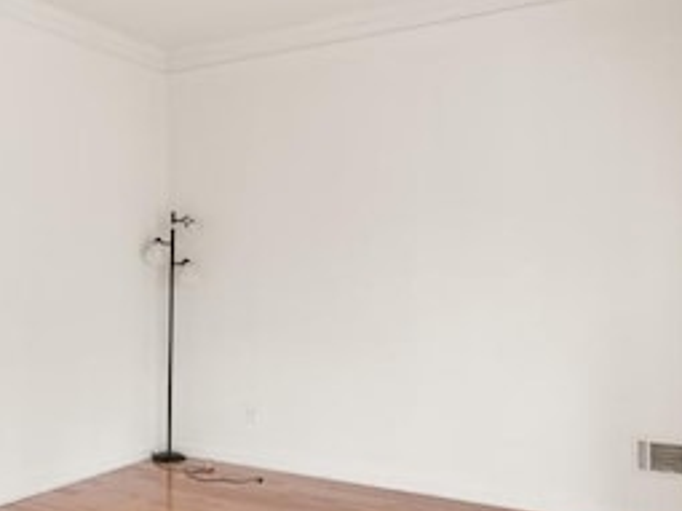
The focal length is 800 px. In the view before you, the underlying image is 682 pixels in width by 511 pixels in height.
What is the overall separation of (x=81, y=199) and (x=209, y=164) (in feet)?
3.17

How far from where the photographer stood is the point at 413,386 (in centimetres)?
465

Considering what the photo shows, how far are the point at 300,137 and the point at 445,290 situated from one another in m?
1.27

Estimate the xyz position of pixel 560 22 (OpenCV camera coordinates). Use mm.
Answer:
(1033, -1149, 4420)

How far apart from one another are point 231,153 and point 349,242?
1.00 metres

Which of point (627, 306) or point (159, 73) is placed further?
point (159, 73)

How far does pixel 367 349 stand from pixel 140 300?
1489 mm

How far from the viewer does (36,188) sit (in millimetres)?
4232

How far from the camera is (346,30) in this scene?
4844mm

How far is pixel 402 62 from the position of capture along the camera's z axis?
15.6ft

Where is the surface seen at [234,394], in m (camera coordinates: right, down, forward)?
(-0.70, 0.90, 5.11)

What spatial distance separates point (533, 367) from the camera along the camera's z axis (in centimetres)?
441

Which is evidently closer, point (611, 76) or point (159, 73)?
point (611, 76)

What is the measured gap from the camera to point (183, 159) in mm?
5345

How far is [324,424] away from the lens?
4861mm

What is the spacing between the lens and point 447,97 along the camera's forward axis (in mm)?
4630

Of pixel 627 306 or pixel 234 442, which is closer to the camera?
pixel 627 306

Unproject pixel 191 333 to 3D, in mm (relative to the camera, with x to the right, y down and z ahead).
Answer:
(-1008, 519, 5261)

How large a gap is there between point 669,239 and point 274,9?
234 cm

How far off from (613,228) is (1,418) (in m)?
3.21

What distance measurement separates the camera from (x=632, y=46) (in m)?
4.29
